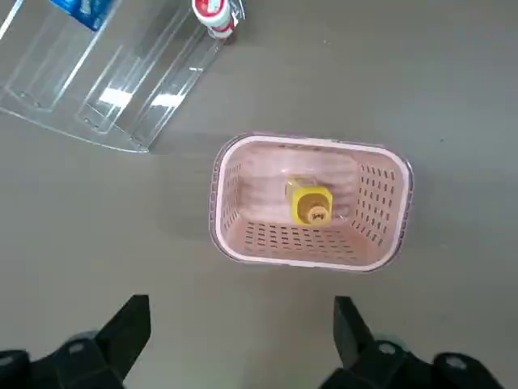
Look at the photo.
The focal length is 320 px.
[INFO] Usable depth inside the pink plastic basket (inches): 6.8
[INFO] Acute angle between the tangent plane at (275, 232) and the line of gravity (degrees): 6
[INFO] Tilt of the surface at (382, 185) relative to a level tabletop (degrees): 84
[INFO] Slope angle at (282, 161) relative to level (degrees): 3
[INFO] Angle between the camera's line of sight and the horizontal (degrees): 80
